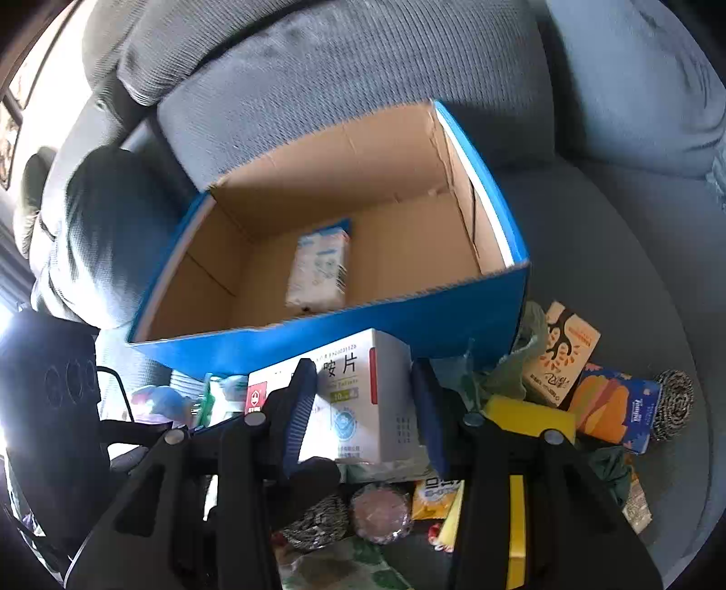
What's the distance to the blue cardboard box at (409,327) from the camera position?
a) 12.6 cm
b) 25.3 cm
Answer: a)
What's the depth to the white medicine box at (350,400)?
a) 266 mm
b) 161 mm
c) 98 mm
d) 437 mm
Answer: c)
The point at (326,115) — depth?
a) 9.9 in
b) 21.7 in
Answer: a)
